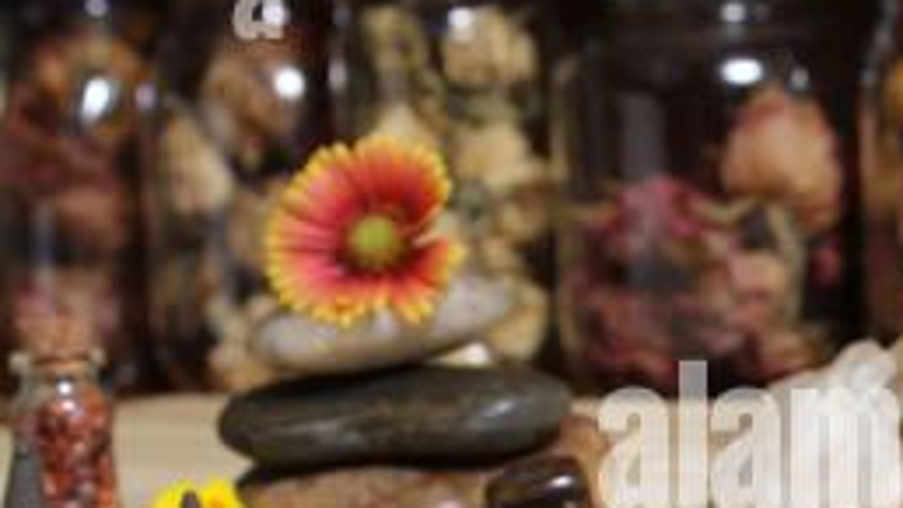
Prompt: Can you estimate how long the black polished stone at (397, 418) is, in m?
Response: 0.071 m

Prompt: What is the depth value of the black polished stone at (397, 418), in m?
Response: 0.711 m

